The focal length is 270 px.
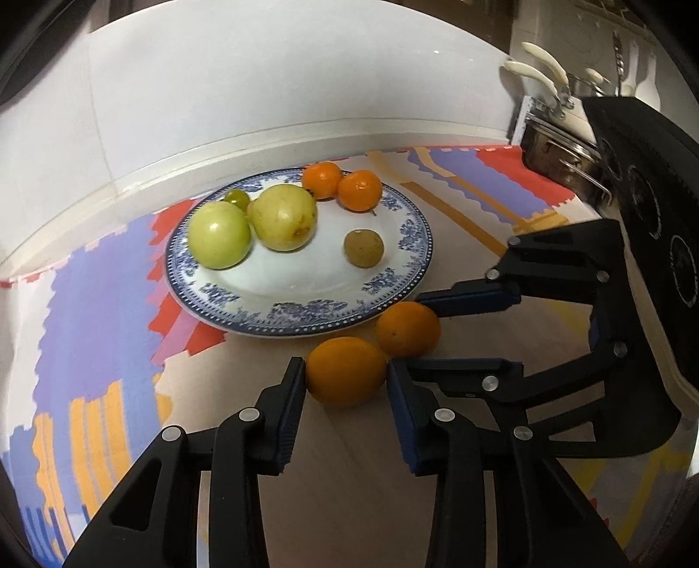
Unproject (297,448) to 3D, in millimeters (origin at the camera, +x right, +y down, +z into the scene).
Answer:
(-23, 71, 111)

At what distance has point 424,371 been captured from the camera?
119 millimetres

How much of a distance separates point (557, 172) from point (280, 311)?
1.893ft

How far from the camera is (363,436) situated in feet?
0.383

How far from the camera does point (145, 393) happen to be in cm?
11.8

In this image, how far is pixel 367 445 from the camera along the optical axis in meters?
0.114

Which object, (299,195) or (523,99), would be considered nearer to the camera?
(299,195)

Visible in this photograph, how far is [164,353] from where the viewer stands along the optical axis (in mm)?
137

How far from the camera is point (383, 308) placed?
0.505 ft

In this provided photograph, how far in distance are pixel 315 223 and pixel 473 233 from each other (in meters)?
0.155

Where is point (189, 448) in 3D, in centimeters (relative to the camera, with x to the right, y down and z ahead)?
(-4.8, 4.7, 6.3)

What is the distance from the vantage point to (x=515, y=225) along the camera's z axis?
260 millimetres

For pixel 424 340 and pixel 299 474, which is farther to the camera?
pixel 424 340

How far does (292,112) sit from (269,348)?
0.264m

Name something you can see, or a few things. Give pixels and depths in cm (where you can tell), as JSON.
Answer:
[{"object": "white wall", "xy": [262, 78], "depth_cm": 20.4}, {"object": "colourful mat", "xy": [87, 314]}, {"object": "brown fruit", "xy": [363, 247], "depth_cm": 17.5}, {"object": "blue-patterned plate", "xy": [306, 325], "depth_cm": 14.3}]

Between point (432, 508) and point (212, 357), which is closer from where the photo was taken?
point (432, 508)

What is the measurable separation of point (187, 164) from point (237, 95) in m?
0.092

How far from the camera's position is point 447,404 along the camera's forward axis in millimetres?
127
